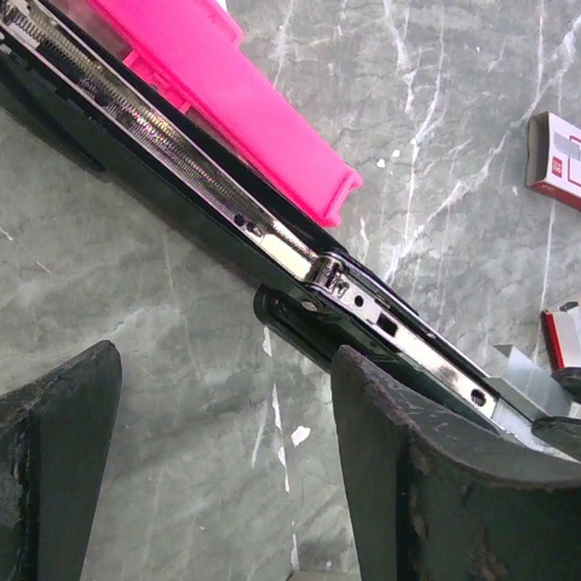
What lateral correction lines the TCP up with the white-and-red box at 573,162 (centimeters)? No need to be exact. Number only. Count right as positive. 18
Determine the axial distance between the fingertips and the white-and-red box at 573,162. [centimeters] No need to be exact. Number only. 15
